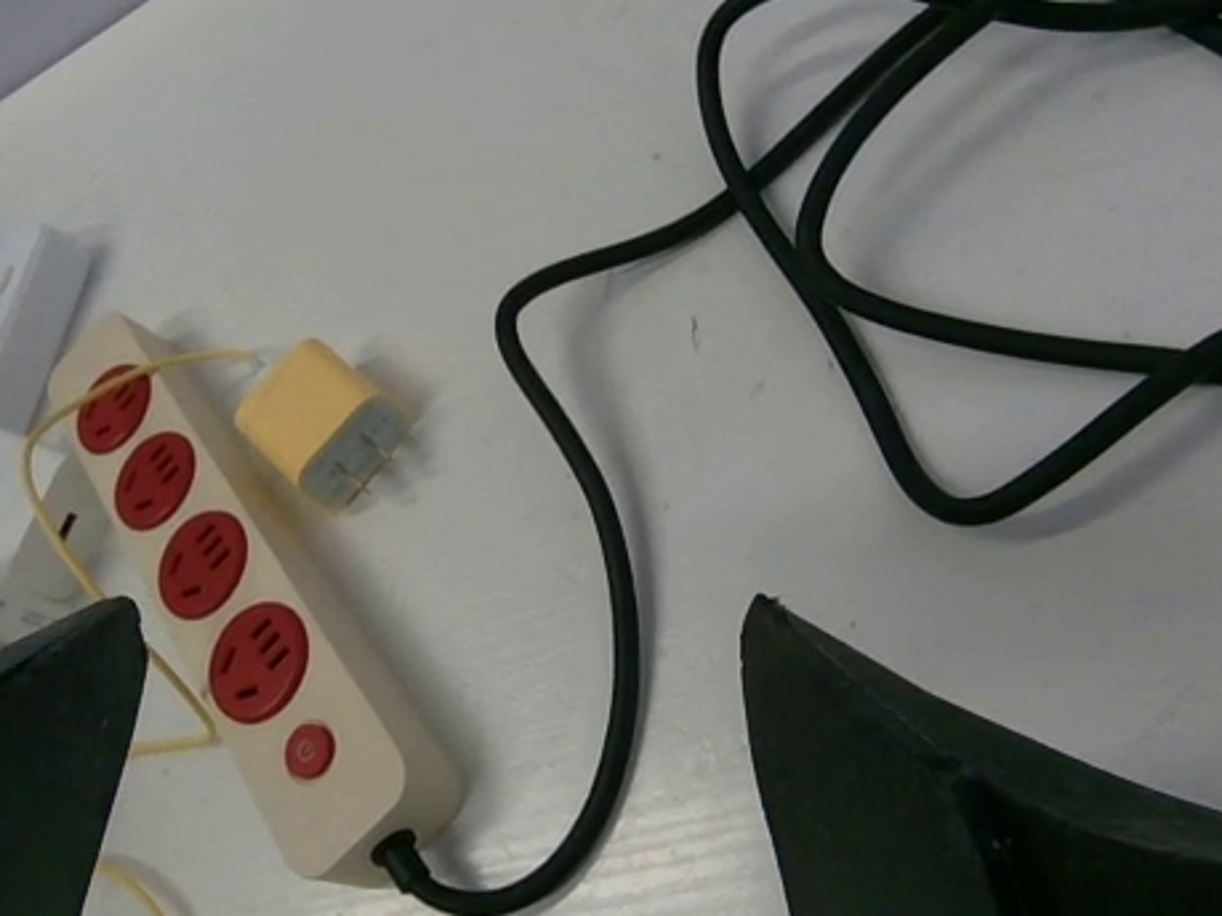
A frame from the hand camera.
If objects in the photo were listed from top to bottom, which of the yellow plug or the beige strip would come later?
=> The beige strip.
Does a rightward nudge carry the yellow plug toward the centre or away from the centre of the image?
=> Toward the centre.
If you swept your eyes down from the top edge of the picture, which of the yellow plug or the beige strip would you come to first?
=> The yellow plug.
